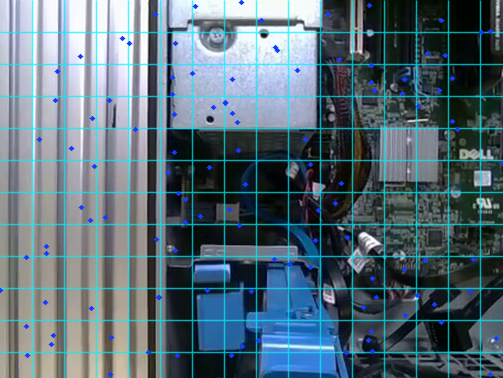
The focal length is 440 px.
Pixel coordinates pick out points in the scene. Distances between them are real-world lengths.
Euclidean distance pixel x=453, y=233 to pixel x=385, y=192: 61 mm
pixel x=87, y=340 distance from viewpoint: 347 mm
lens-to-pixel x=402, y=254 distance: 328 mm
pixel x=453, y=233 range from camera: 329 mm
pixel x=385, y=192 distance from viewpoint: 331 mm
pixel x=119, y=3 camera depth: 365 mm
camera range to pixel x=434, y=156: 323 mm
